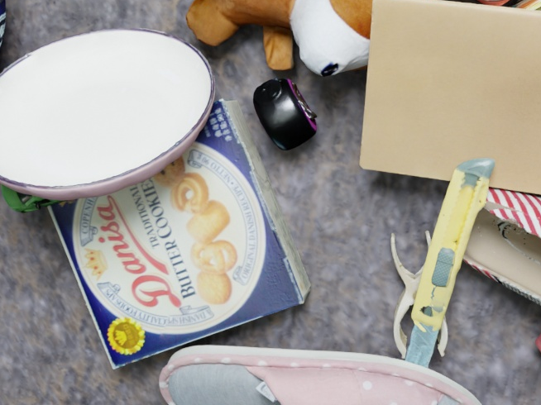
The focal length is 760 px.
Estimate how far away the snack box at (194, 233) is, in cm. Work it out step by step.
Edges: (216, 102), (298, 305)
Actual size: about 18.7 cm
Apparent size = sqrt((298 - 216)^2 + (305 - 102)^2) = 219 px
Depth = focal length * actual size / apparent size = 760 * 18.7 / 219 = 64.9 cm
